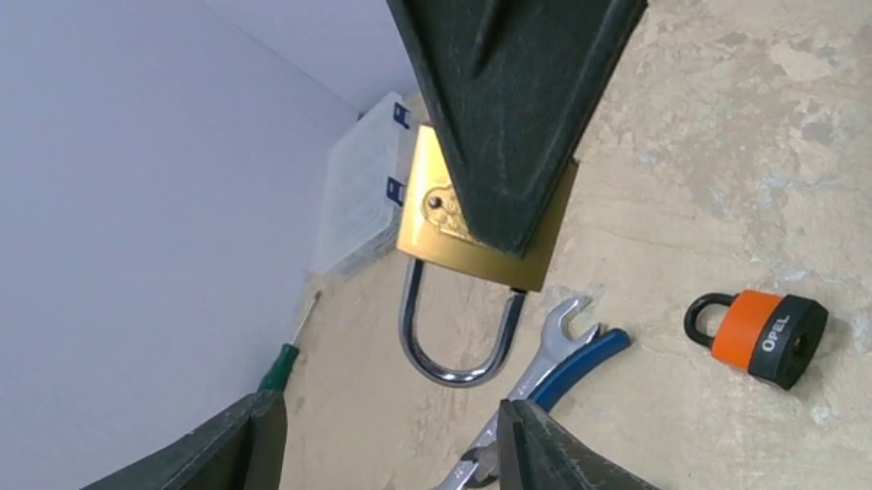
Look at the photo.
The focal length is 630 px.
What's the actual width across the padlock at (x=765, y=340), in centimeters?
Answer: 4.1 cm.
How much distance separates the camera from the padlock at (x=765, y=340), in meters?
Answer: 0.312 m.
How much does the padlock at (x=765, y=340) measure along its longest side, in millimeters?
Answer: 69 mm.
